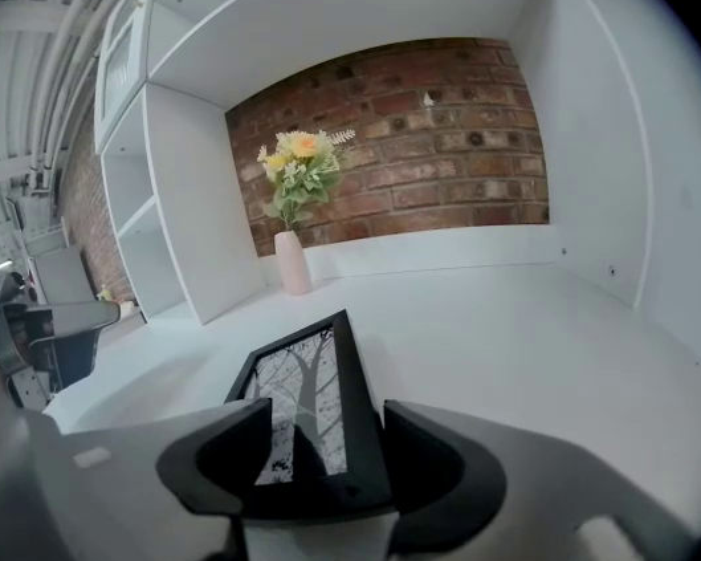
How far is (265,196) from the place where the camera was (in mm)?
517

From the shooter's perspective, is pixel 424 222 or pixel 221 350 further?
pixel 424 222

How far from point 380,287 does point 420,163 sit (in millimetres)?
310

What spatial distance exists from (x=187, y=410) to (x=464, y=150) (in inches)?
25.54

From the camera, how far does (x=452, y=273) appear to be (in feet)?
1.20

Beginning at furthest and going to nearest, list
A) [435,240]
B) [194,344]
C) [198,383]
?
1. [435,240]
2. [194,344]
3. [198,383]

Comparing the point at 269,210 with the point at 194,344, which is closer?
the point at 194,344

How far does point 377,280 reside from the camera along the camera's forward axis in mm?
394

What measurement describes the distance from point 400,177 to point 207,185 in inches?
16.71

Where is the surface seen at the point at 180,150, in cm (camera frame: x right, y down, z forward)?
(-31.0, -26.0, 26.8)

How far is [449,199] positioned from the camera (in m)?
0.44

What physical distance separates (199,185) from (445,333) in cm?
48.2

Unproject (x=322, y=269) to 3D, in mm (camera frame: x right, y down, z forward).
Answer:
(-64, -25, 462)

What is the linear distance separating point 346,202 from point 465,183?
0.936 feet

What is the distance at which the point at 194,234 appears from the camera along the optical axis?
30.2cm

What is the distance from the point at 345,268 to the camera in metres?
0.45

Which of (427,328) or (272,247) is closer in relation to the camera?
(427,328)

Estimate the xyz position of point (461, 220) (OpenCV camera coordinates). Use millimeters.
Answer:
(265, -143, 450)

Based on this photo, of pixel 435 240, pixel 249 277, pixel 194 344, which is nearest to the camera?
pixel 194 344

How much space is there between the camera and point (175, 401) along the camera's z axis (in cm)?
13.6

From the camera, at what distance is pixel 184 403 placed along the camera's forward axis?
0.439 ft

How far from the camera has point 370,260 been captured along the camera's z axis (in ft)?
1.42

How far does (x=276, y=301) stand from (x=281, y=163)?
9.71 inches
